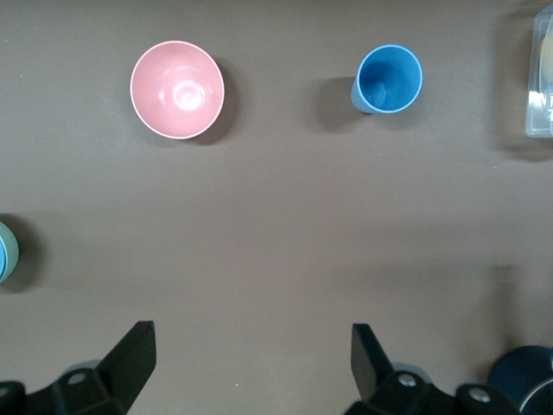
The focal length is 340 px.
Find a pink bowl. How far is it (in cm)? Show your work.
Location: (177, 86)
Edges: (177, 41), (177, 138)
Size in the image = 138 - 41 = 97 px
Physical size ~ 13.8 cm
Depth = focal length * physical size / size in the image = 340 * 13.8 / 97 = 48.4 cm
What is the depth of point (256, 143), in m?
0.540
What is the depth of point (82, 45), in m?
0.522
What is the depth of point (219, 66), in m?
0.523
